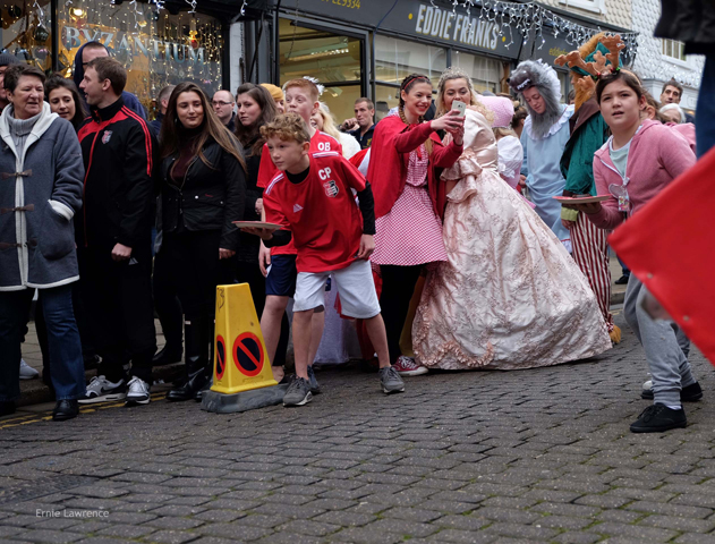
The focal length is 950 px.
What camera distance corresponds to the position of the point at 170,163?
240 inches

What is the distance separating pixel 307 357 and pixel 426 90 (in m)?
2.16

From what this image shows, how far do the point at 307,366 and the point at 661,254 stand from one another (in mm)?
4086

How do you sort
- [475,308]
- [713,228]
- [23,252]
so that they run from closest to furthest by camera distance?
[713,228], [23,252], [475,308]

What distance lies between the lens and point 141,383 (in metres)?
5.97

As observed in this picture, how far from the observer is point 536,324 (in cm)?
679

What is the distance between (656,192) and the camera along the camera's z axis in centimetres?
483

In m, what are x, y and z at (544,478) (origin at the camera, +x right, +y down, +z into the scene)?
(0.74, 0.82, 3.76)

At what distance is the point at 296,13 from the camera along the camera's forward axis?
14023 millimetres

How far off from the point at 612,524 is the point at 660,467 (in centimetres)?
78

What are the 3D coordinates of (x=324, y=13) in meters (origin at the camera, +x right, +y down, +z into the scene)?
(-0.50, -3.95, 14.52)

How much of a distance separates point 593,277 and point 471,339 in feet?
4.98

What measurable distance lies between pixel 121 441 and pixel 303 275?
1558 mm

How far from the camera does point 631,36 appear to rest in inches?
862

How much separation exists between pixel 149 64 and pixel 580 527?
1012 cm

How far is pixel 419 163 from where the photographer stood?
6.82m

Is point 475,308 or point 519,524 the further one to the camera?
point 475,308

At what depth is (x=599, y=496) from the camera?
11.5 ft

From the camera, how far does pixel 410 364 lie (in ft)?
22.3

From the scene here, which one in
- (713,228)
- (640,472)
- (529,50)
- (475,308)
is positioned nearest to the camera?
(713,228)

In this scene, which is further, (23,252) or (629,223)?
(23,252)

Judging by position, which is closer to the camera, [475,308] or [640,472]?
[640,472]

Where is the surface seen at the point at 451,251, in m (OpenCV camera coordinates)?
(0.68, -0.15, 6.91)
